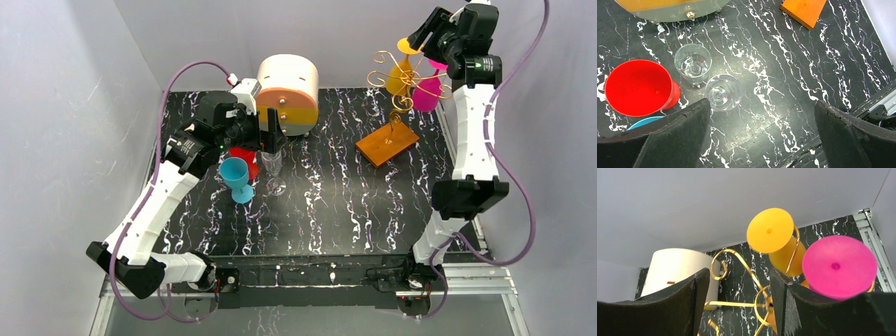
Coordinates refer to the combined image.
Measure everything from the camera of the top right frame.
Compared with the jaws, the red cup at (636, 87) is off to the left.
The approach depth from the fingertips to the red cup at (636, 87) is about 10.1 cm.
